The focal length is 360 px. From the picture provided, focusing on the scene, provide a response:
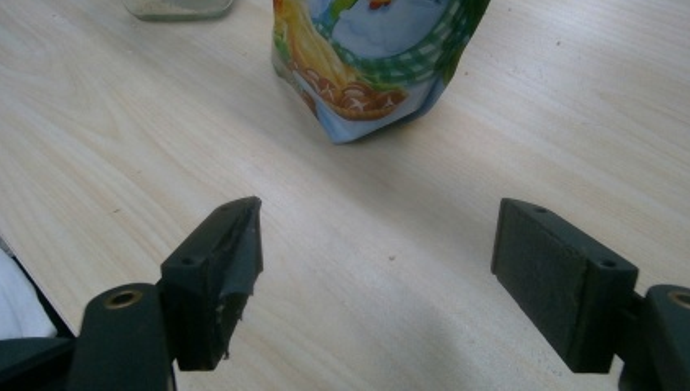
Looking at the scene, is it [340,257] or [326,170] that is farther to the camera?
[326,170]

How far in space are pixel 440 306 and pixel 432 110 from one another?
0.339ft

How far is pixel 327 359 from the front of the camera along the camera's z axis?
12.6 cm

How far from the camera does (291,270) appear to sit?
144 mm

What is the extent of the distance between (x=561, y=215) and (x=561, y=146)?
4.0cm

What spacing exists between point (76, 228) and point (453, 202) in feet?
0.55

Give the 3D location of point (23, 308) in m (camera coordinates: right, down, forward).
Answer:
(-0.124, 0.043, 0.136)

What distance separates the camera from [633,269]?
2.55 inches

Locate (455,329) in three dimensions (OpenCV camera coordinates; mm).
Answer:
(41, 50, 131)

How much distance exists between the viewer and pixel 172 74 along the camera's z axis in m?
0.21

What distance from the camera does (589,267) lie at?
67 millimetres

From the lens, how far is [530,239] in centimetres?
8.4

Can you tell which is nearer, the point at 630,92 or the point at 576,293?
the point at 576,293

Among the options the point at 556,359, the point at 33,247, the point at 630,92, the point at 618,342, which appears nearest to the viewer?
the point at 618,342

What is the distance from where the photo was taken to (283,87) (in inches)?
7.89

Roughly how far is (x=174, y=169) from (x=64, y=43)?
0.14 m

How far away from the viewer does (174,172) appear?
17.0cm

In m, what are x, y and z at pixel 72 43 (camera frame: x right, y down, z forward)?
(-0.175, -0.098, 0.226)

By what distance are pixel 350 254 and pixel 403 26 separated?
8.8 cm

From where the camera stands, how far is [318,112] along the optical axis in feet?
0.58

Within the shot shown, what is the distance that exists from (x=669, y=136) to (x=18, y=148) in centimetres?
33.0

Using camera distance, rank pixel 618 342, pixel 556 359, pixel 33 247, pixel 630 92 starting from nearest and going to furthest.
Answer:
pixel 618 342 → pixel 556 359 → pixel 33 247 → pixel 630 92

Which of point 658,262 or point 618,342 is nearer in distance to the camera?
point 618,342
